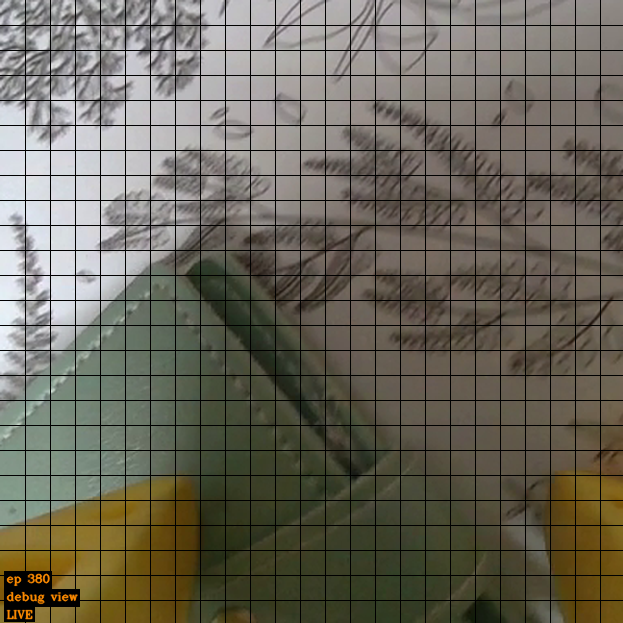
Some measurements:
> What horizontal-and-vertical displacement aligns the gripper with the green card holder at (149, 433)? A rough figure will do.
Left 3 cm; up 1 cm.
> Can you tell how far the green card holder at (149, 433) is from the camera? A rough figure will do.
10 cm.
